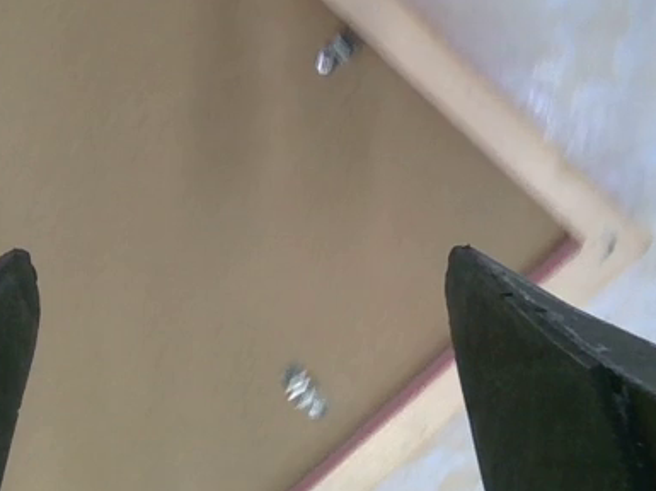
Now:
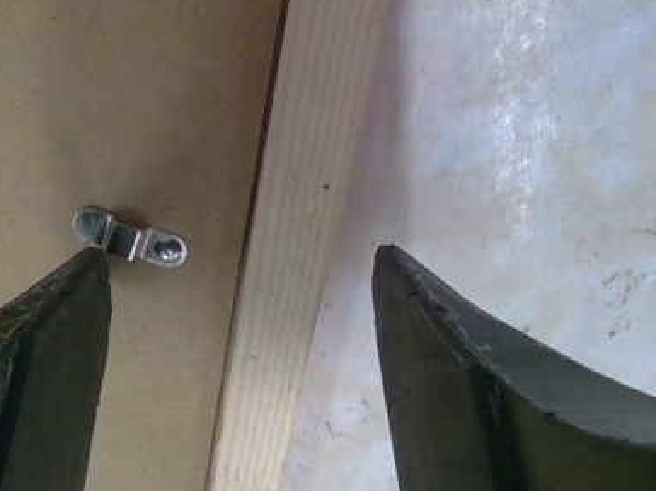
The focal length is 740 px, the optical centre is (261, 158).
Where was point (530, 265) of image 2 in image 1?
[613, 277]
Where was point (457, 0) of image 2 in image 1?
[591, 108]
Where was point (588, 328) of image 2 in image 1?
[645, 328]
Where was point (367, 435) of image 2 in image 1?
hidden
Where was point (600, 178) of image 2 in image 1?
out of view
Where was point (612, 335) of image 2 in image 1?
out of view
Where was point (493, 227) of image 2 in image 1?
[593, 248]
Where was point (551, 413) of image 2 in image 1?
on the gripper
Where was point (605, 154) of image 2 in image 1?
out of view
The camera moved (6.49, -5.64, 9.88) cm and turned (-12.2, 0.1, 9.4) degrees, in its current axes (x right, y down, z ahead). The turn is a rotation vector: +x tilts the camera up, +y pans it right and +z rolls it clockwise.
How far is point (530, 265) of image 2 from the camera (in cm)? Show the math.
Same point in image 1: (613, 277)
Lens distortion: small
Corrected for the turn = (613, 277) rotated by (12.2, -0.1, -9.4) degrees = (612, 60)
Shift in y = 60 − 265 = -205 px
Pixels from centre = 60 − 158 = -98 px
Depth = (focal length × move down − pixels from centre × move ahead) / shift = (740 × (-5.64) − (-98) × 9.88) / (-205) = (-4173.6 − (-968.24)) / (-205) = -3205.36 / (-205) = 15.6 cm
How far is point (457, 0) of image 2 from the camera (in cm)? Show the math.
Same point in image 1: (591, 108)
Lens distortion: small
Corrected for the turn = (591, 108) rotated by (12.2, -0.1, -9.4) degrees = (578, -111)
Shift in x = 578 − 457 = 121 px
Pixels from centre = 578 − 261 = 317 px
Depth = (focal length × move right − pixels from centre × move ahead) / shift = (740 × 6.49 − 317 × 9.88) / 121 = (4802.6 − 3131.96) / 121 = 1670.64 / 121 = 13.8 cm
